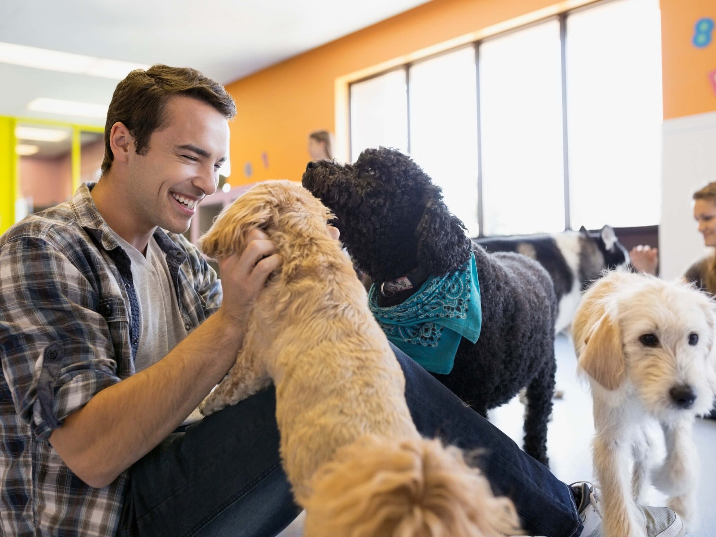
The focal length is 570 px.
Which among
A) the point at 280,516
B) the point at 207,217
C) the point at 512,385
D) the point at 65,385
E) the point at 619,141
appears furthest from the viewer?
the point at 207,217

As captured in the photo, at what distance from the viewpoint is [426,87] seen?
6.66 meters

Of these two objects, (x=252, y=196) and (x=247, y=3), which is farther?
(x=247, y=3)

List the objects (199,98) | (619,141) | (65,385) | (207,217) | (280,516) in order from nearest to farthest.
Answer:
(65,385) < (280,516) < (199,98) < (619,141) < (207,217)

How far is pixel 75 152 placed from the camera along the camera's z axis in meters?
10.9

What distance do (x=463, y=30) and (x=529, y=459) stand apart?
219 inches

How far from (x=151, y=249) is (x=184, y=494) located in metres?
0.66

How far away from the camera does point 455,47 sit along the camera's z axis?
6.24m

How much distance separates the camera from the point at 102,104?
9643mm

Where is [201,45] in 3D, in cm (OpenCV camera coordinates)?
(-196, -280, 725)

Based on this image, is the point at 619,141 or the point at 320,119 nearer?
the point at 619,141

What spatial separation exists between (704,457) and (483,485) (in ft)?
5.89

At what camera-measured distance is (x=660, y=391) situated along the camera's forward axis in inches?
49.2

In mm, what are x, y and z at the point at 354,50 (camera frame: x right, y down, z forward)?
(-41, -2680, 7044)

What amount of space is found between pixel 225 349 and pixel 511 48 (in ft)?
18.4

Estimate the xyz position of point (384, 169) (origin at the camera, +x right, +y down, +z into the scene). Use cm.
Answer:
(7, -28, 159)

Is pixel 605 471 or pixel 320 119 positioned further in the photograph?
pixel 320 119

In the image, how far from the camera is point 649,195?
189 inches

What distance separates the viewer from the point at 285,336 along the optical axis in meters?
0.95

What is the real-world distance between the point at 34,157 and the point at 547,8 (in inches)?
374

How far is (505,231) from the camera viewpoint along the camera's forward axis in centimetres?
598

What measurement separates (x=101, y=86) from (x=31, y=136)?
2.76 metres

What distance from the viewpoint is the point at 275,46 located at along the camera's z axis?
740cm
